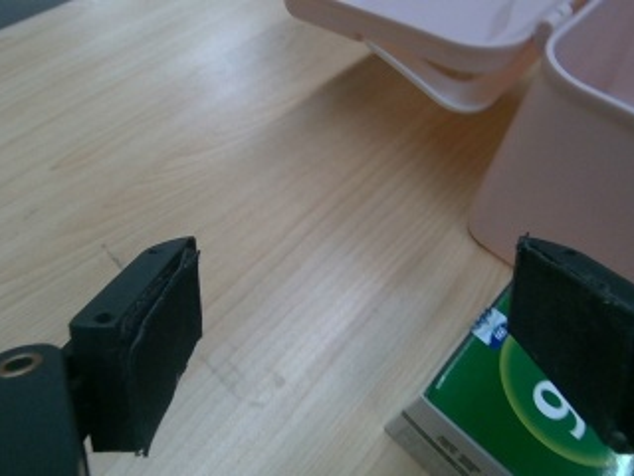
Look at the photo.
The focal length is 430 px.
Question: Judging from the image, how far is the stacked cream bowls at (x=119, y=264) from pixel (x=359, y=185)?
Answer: I don't see the stacked cream bowls anywhere in the frame.

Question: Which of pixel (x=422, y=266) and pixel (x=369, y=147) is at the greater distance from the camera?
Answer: Pixel (x=369, y=147)

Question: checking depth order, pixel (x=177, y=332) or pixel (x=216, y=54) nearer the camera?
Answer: Pixel (x=177, y=332)

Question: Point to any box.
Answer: (x=524, y=417)

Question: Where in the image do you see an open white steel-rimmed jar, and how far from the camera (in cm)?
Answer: I don't see an open white steel-rimmed jar.

